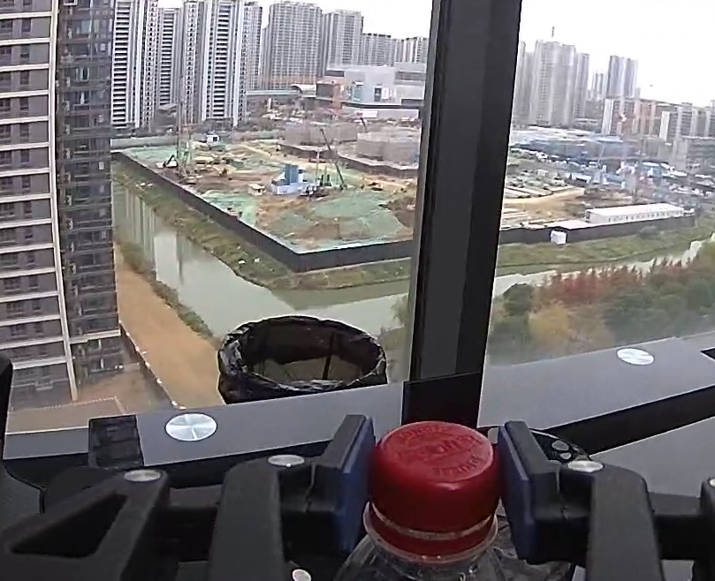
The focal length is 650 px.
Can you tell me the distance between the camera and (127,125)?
1.094m

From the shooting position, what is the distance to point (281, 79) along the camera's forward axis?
1.162 metres

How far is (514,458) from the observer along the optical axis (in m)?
0.114

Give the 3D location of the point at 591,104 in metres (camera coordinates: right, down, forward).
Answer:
(0.544, -0.442, 1.436)

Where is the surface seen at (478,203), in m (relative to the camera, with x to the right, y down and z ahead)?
(0.232, -0.169, 1.247)

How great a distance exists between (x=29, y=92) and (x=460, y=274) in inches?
34.94

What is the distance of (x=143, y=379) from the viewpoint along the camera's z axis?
1.253 meters

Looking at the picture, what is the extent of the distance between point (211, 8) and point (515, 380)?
854 mm

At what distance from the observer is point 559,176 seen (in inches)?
57.41

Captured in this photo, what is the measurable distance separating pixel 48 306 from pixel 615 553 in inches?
48.58

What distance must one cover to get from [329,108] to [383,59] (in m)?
0.142

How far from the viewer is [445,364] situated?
4.455ft

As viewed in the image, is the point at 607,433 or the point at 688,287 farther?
the point at 688,287

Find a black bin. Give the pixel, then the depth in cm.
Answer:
(300,363), 123.7 cm

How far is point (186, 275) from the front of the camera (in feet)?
4.001

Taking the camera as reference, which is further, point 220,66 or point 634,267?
point 634,267

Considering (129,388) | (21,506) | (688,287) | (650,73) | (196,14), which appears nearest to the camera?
(21,506)

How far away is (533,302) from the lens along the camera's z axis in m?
1.532
